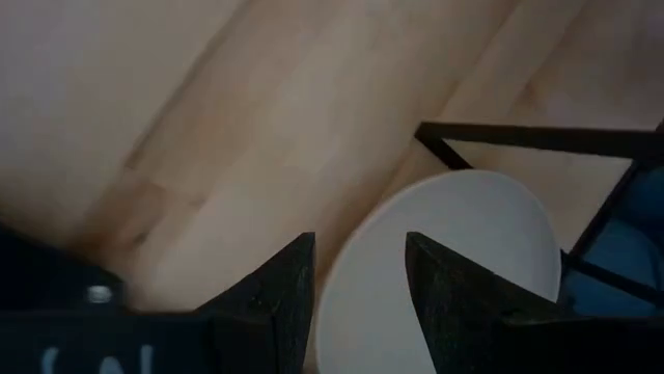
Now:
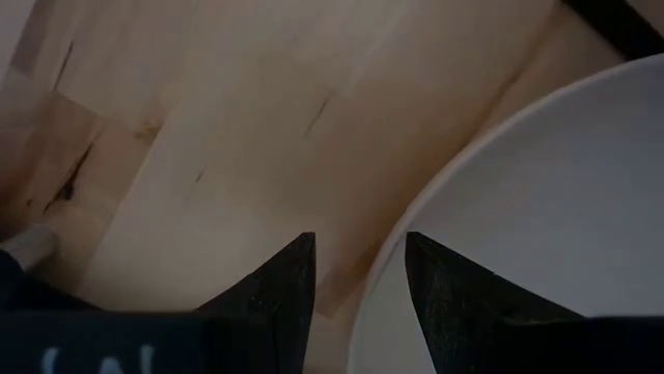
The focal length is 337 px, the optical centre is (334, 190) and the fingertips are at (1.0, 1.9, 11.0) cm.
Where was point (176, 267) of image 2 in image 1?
[203, 285]
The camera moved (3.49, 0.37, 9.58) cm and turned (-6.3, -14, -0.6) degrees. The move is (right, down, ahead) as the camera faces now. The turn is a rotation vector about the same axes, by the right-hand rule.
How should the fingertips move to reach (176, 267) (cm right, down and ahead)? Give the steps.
Match in image 1: (203, 285)
Lens distortion: small
Corrected for the turn = (203, 285) rotated by (6.3, 14, 0.6) degrees = (292, 241)
Parallax in x = 292 - 176 = 116 px
Pixels from centre = 292 - 334 = -42 px
Depth = (focal length × move right - pixels from centre × move ahead) / parallax = (337 × 3.49 - (-42) × 9.58) / 116 = (1176.13 - (-402.36)) / 116 = 1578.49 / 116 = 13.6 cm
Right of the camera = (x - centre x) × depth / focal length = (176 - 334) × 13.6 / 337 = -6.4 cm
Down from the camera = (y - centre y) × depth / focal length = (267 - 190) × 13.6 / 337 = 3.1 cm
Offset = (right, down, depth) - fingertips = (-6.4, 3.1, 13.6) - (1.0, 1.9, 11.0) = (-7.4, 1.2, 2.6) cm
If I closed now, would that point be between the fingertips? no
